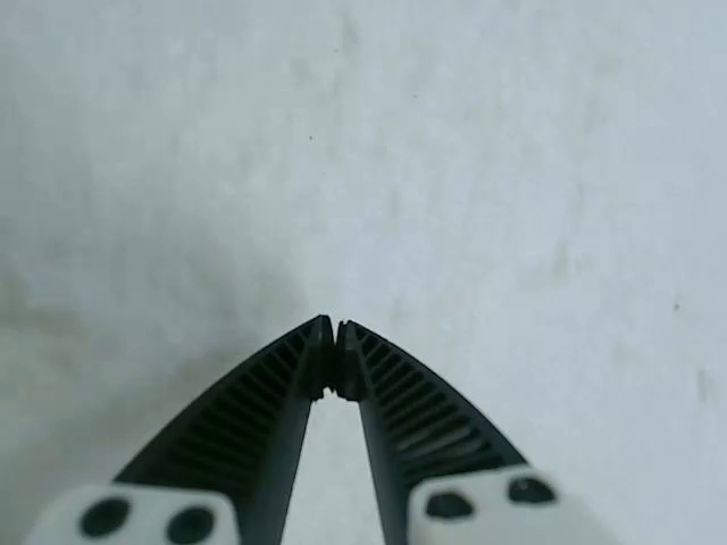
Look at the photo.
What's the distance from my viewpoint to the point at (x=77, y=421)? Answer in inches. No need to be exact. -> 5
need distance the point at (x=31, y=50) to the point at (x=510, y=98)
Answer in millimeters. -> 148
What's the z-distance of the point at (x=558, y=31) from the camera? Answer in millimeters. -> 192
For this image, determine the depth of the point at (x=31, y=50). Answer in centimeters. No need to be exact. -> 13
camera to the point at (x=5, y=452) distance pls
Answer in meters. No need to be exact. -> 0.13
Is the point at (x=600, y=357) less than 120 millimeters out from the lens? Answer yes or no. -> No
